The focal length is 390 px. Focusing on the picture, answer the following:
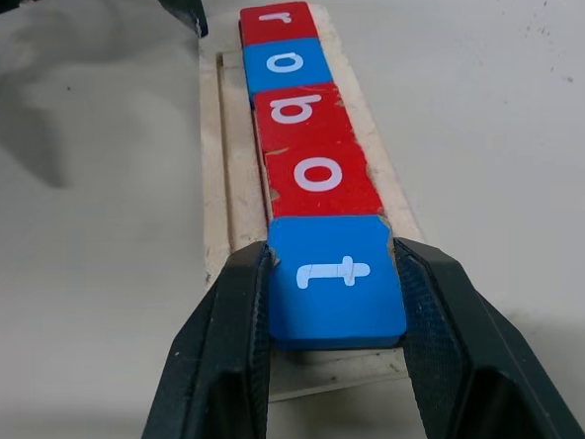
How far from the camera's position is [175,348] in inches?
2.53

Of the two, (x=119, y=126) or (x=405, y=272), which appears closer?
(x=405, y=272)

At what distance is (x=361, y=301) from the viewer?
8.6cm

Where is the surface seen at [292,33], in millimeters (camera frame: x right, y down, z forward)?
(0, -72, 150)

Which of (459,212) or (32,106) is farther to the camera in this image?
(32,106)

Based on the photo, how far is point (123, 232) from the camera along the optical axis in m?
0.116

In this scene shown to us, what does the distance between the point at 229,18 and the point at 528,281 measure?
0.514ft

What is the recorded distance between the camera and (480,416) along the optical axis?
0.063 meters

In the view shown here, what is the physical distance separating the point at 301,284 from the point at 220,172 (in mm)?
50

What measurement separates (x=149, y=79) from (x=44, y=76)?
0.046m

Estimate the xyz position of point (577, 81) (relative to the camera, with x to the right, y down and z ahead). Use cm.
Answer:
(10.8, -5.2, 14.5)

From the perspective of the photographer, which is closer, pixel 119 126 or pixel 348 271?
pixel 348 271

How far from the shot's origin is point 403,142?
0.445 feet

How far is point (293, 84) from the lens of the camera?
0.132 meters

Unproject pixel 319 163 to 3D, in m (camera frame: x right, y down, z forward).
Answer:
(0.008, -0.016, 0.112)

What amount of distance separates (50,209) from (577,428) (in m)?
0.139

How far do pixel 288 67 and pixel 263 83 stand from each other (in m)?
0.012

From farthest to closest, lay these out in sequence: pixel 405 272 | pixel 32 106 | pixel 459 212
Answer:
pixel 32 106 → pixel 459 212 → pixel 405 272

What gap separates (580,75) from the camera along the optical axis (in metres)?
0.147

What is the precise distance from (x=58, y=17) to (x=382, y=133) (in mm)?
170

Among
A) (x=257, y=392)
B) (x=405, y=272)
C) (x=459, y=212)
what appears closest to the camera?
(x=257, y=392)

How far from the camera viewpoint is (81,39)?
176 millimetres

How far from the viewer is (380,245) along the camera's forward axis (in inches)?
3.75
